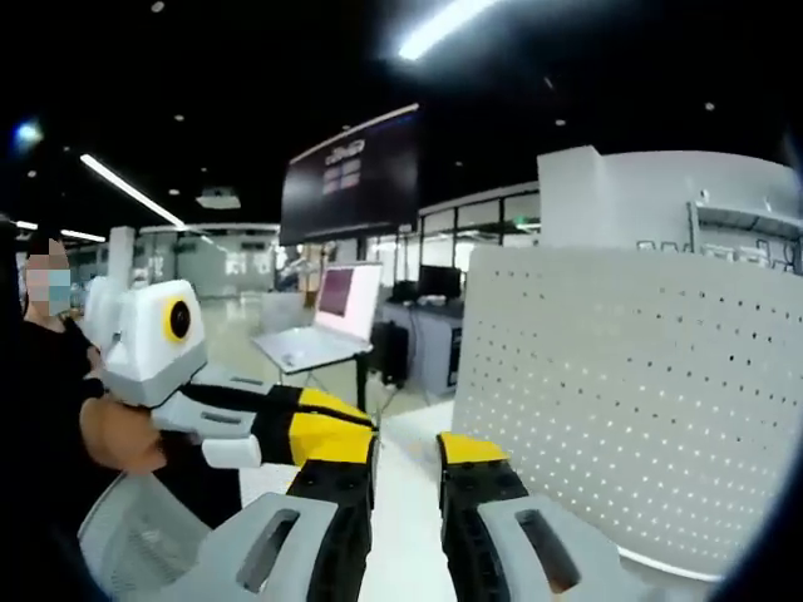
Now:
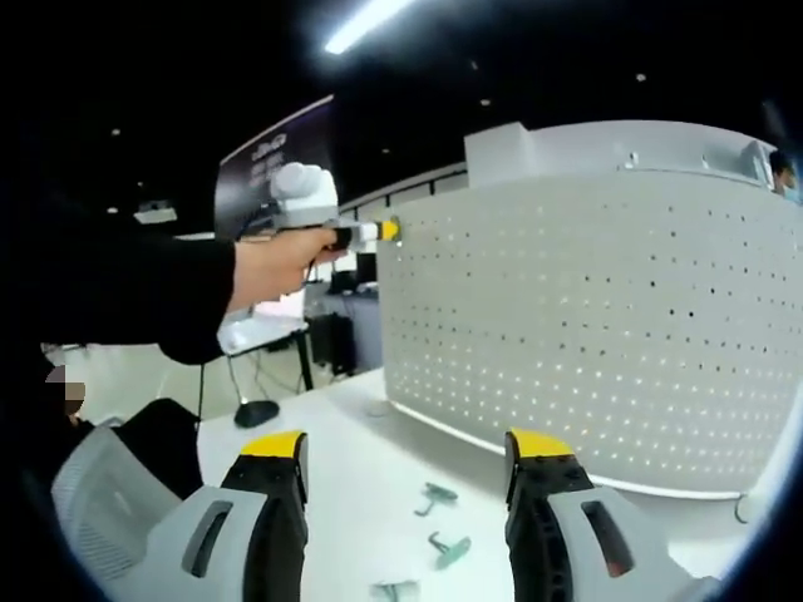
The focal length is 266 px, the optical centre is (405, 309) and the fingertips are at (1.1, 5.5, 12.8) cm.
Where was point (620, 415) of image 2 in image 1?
[668, 482]
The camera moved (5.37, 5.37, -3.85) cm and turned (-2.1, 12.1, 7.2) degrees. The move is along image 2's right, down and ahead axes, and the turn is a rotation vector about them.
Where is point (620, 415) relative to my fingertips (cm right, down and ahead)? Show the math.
Same point in image 1: (668, 482)
Lens distortion: too large to triangulate
Depth by eye ≈ 20.8 cm
Right of the camera ≈ 24.2 cm
Down from the camera ≈ 12.0 cm
From the fingertips = (right, down, depth) - fingertips = (24.2, 12.0, 20.8) - (1.1, 5.5, 12.8) = (23.1, 6.5, 8.0) cm
If I closed now, would that point be between the fingertips? no
